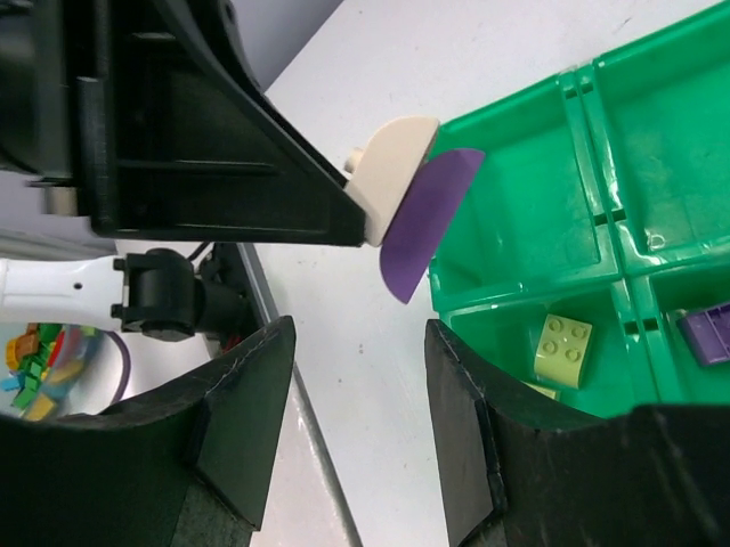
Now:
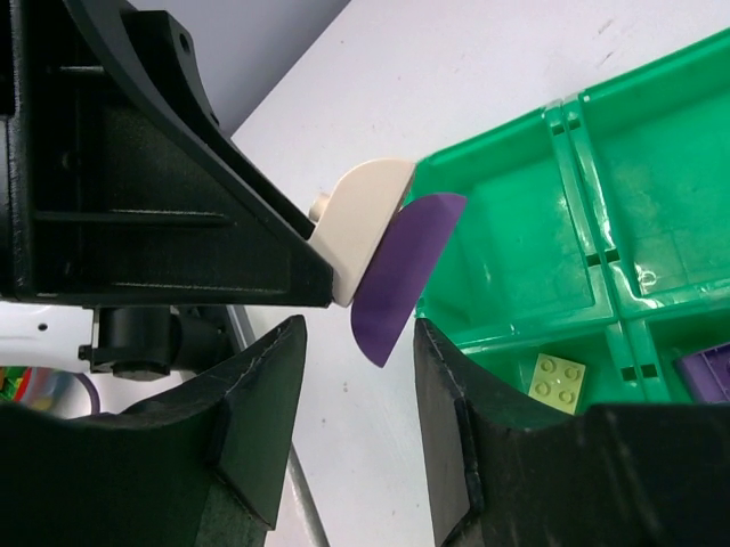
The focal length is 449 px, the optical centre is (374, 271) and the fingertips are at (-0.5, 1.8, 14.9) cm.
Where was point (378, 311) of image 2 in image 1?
[403, 253]
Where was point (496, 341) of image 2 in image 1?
[505, 298]
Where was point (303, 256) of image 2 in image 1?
[341, 202]
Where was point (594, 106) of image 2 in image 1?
[609, 72]
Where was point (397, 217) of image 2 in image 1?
[422, 169]
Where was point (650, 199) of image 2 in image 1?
[662, 164]
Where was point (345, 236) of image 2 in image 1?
[376, 185]
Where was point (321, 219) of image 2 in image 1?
[355, 170]
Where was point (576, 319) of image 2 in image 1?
[582, 276]
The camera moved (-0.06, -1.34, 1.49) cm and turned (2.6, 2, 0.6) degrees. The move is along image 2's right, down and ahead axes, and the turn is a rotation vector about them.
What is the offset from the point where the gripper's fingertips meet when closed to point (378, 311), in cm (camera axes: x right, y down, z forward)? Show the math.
In image 1: (403, 253)
Lens distortion: small
With the camera's turn undone = (403, 253) rotated by (-2.6, -2, -0.6) degrees = (387, 273)
Shift in y = 273 − 311 = -38 px
Pixels from centre = 273 − 271 = 2 px
Depth = (focal length × move down − pixels from centre × move ahead) / shift = (449 × (-1.34) − 2 × 1.49) / (-38) = (-601.66 − 2.98) / (-38) = -604.64 / (-38) = 15.9 cm
Right of the camera = (x − centre x) × depth / focal length = (378 − 374) × 15.9 / 449 = 0.1 cm
Down from the camera = (y − centre y) × depth / focal length = (311 − 271) × 15.9 / 449 = 1.4 cm
Offset = (right, down, depth) − fingertips = (0.1, 1.4, 15.9) − (-0.5, 1.8, 14.9) = (0.6, -0.4, 1.0) cm
Between the fingers? maybe
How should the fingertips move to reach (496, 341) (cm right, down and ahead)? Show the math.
In image 1: (505, 298)
Lens distortion: small
With the camera's turn undone = (505, 298) rotated by (-2.6, -2, -0.6) degrees = (489, 317)
Shift in y = 317 − 341 = -24 px
Pixels from centre = 317 − 271 = 46 px
Depth = (focal length × move down − pixels from centre × move ahead) / shift = (449 × (-1.34) − 46 × 1.49) / (-24) = (-601.66 − 68.54) / (-24) = -670.2 / (-24) = 27.9 cm
Right of the camera = (x − centre x) × depth / focal length = (496 − 374) × 27.9 / 449 = 7.6 cm
Down from the camera = (y − centre y) × depth / focal length = (341 − 271) × 27.9 / 449 = 4.3 cm
Offset = (right, down, depth) − fingertips = (7.6, 4.3, 27.9) − (-0.5, 1.8, 14.9) = (8.1, 2.5, 13.0) cm
Between the fingers? no
